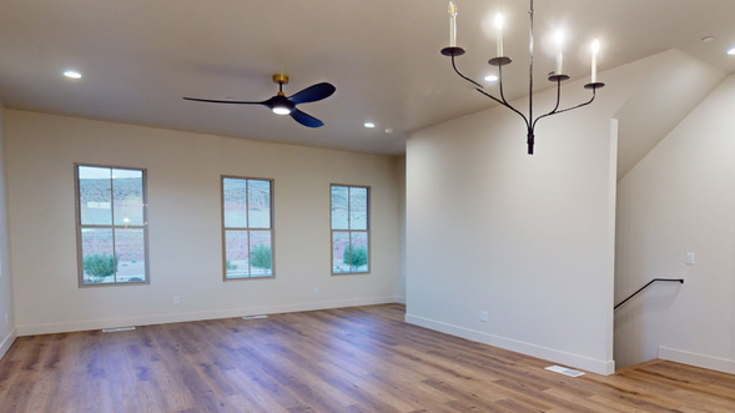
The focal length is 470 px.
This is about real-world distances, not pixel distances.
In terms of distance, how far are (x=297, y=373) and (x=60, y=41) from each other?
3.39 metres

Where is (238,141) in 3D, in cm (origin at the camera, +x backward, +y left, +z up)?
(-821, 195, 97)

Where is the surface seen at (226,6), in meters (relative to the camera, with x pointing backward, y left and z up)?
(-3.59, 0.90, 1.32)

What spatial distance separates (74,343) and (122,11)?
4.36 meters

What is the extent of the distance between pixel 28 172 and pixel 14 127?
0.57m

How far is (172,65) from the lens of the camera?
15.8ft

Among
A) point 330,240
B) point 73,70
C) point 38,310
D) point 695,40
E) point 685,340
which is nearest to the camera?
point 695,40

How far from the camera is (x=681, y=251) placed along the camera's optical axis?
175 inches

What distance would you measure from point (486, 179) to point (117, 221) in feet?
17.4

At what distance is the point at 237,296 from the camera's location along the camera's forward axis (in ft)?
26.7

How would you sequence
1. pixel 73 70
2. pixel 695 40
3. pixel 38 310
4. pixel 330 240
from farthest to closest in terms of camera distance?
1. pixel 330 240
2. pixel 38 310
3. pixel 73 70
4. pixel 695 40

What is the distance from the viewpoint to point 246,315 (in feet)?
26.7

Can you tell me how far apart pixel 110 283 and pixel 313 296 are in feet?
9.94

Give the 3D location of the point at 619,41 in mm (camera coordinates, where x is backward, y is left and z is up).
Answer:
(-3646, -2018, 1292)

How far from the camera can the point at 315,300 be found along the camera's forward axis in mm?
8705

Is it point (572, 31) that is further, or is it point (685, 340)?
point (685, 340)

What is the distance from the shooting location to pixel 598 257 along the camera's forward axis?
4175 mm

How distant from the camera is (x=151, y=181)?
7645mm

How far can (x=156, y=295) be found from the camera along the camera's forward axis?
24.9 feet

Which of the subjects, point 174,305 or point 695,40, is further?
point 174,305

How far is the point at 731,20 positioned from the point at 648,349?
10.9 feet

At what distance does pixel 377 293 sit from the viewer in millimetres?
9292

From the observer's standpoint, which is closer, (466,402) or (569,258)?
(466,402)
